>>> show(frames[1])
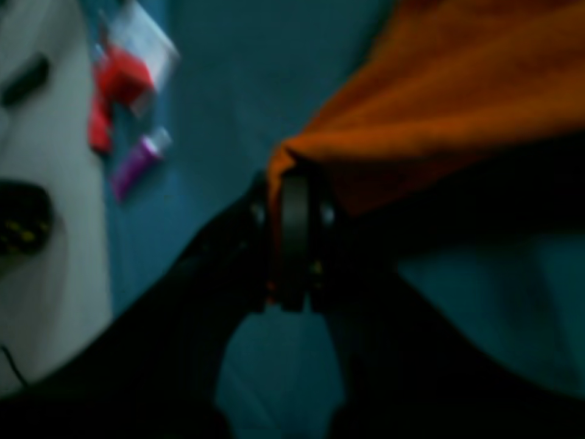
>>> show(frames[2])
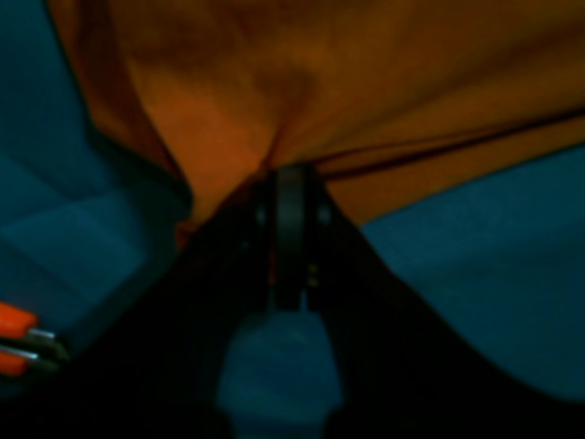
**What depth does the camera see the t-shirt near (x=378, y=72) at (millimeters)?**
93

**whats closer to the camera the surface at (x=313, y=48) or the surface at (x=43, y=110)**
surface at (x=313, y=48)

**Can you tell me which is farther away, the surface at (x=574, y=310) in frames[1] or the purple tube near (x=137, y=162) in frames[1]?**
purple tube near (x=137, y=162) in frames[1]

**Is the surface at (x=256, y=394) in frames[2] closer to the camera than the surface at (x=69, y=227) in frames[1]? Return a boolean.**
True

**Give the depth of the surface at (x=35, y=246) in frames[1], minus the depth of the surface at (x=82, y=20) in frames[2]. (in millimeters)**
254

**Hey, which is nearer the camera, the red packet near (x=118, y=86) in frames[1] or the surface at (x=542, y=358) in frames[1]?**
surface at (x=542, y=358) in frames[1]

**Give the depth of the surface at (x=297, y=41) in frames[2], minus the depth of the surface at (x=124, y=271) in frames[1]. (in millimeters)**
-191

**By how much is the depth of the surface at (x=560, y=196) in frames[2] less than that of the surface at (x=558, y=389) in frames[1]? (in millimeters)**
26

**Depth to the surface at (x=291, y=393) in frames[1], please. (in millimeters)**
189

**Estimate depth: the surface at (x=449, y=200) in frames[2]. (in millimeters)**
105

